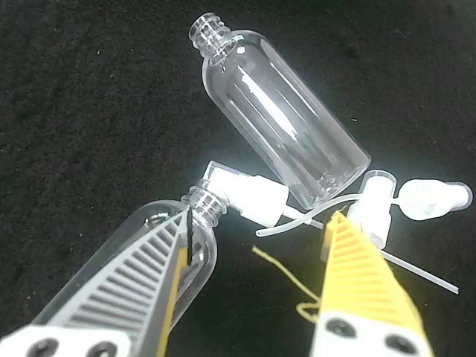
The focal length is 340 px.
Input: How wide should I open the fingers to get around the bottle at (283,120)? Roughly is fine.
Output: 4 centimeters
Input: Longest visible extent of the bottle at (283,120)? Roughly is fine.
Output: 11 centimeters
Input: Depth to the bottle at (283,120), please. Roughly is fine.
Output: 17 centimeters
